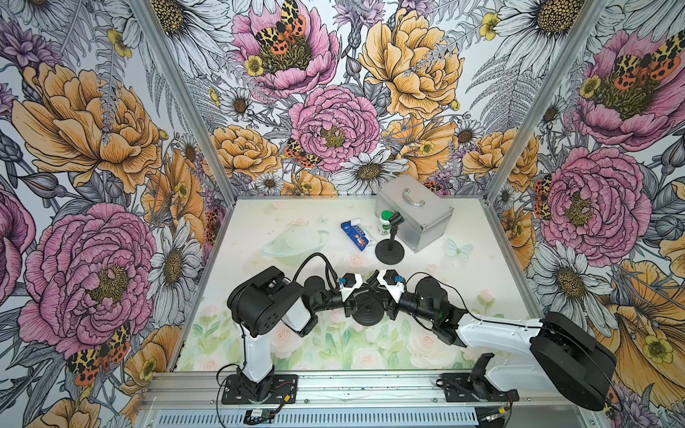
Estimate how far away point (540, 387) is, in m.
0.525
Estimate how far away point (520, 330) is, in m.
0.500
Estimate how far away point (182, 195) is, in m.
0.913
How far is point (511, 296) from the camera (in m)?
0.940
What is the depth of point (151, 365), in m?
0.771
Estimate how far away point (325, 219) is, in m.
1.152
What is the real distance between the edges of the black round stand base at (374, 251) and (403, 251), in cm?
11.2
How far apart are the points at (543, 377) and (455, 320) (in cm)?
18.6
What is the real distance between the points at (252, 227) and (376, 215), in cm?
52.5
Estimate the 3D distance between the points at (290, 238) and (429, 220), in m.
0.548
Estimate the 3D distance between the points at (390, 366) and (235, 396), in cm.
44.0
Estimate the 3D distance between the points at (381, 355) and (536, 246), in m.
0.674
